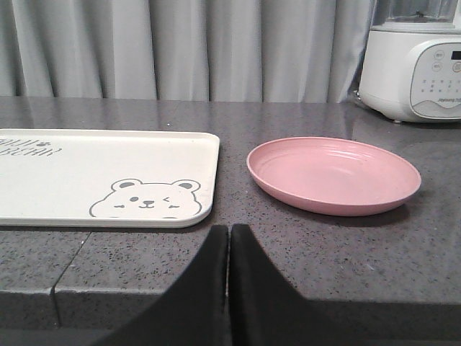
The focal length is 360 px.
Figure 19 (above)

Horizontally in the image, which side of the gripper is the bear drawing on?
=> Left
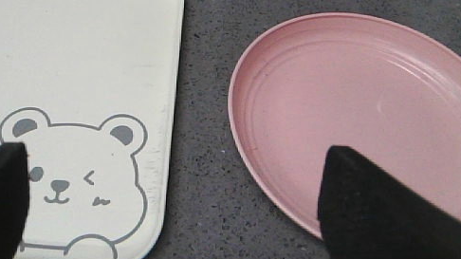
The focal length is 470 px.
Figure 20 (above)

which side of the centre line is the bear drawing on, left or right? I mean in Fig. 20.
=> Left
